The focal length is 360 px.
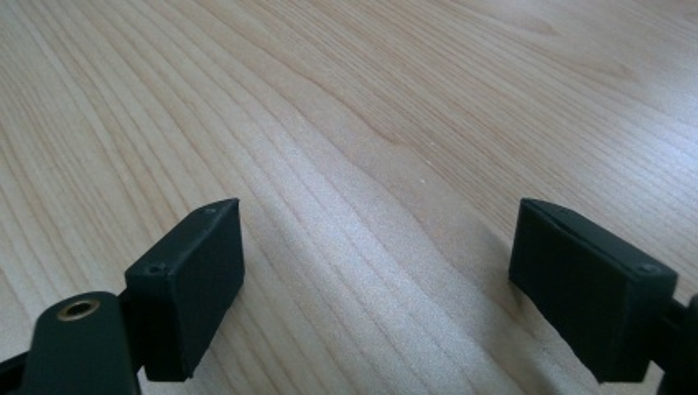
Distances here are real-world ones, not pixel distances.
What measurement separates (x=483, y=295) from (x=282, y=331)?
0.182 ft

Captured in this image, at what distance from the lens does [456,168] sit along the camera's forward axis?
0.119 m

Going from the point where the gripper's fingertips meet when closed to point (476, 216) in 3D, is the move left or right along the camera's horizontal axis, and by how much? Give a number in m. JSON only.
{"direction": "right", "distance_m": 0.031}

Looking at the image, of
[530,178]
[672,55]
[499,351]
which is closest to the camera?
[499,351]

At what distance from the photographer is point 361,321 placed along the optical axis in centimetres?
9.5

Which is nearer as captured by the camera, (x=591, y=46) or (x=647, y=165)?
(x=647, y=165)

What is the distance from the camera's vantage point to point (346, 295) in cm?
9.9

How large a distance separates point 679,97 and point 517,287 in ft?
0.348

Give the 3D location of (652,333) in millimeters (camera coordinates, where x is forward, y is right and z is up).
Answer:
(59, 51, -23)

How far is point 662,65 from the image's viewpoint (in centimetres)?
14.4

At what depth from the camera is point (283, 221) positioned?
0.361 feet

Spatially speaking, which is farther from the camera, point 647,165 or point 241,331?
point 647,165

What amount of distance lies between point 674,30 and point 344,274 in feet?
0.585

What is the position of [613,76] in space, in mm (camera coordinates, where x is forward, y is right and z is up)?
(141, 105, 48)

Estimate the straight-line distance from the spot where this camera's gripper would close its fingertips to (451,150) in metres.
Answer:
0.037

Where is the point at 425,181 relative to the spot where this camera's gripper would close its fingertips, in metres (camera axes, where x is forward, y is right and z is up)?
(0.005, 0.016, 0.012)

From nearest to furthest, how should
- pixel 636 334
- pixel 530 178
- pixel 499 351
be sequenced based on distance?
1. pixel 636 334
2. pixel 499 351
3. pixel 530 178

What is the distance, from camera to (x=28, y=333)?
92mm

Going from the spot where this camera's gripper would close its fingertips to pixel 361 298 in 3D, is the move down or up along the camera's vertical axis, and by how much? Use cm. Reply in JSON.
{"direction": "down", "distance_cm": 2.1}

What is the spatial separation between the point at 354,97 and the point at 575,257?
93mm

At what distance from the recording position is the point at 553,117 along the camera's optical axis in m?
0.130

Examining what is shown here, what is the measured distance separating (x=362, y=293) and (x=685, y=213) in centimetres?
10.4

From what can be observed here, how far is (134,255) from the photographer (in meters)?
0.105

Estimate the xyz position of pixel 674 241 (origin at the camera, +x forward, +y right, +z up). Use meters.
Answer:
(0.107, 0.098, -0.013)

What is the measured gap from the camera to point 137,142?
125 mm

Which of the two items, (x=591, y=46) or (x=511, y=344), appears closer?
(x=511, y=344)

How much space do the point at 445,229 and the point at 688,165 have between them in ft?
0.291
